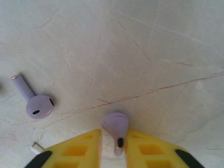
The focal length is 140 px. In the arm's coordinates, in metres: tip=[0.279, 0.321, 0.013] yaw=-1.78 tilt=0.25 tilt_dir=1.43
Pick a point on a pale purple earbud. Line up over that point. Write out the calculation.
Pale purple earbud: at (115, 126)
Going straight down, the gripper lands at: (112, 136)
Gap right in the image ≈ 0.003 m
Gap up in the image ≈ 0.015 m
Image right, in the arm's axes = (cos(yaw), sin(yaw)) = (cos(-1.78), sin(-1.78)) = (-0.208, -0.978)
Image up, in the arm's axes = (-sin(yaw), cos(yaw)) = (0.978, -0.208)
Move = gap right × image right + gap up × image up = 0.003 × (-0.208, -0.978) + 0.015 × (0.978, -0.208) = (0.014, -0.006) m
Target = tip + move = (0.279, 0.321) + (0.014, -0.006) = (0.293, 0.315) m
Distance to move = √(0.014² + (-0.006)²) = 0.015 m
Already lined up (within 0.02 m)? 0.015 < 0.02, so yes
